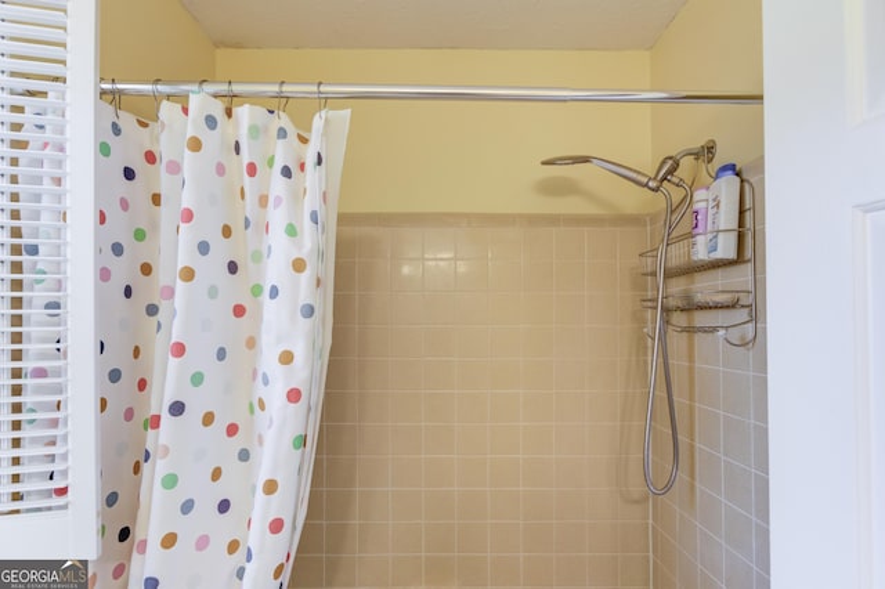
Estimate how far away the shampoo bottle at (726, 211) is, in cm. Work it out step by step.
Edge pixels: (726, 163), (721, 260)
Physical size ≈ 23.6 cm
Apparent size = sqrt((726 - 721)^2 + (260 - 163)^2) = 97 px
Focal length ≈ 490 px
Distance = focal length * physical size / apparent size = 490 * 23.6 / 97 = 119.2 cm
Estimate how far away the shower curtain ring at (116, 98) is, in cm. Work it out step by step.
Edge pixels: (114, 78), (118, 119)
Physical size ≈ 8.6 cm
Apparent size = sqrt((118 - 114)^2 + (119 - 78)^2) = 41 px
Distance = focal length * physical size / apparent size = 490 * 8.6 / 41 = 102.8 cm
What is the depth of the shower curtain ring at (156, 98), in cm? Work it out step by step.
Edge pixels: (159, 78), (156, 118)
Physical size ≈ 8.5 cm
Apparent size = sqrt((159 - 156)^2 + (118 - 78)^2) = 40 px
Distance = focal length * physical size / apparent size = 490 * 8.5 / 40 = 104.1 cm
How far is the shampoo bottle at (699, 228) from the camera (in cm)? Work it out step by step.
Edge pixels: (700, 187), (699, 261)
Physical size ≈ 19.0 cm
Apparent size = sqrt((700 - 699)^2 + (261 - 187)^2) = 74 px
Distance = focal length * physical size / apparent size = 490 * 19.0 / 74 = 125.8 cm
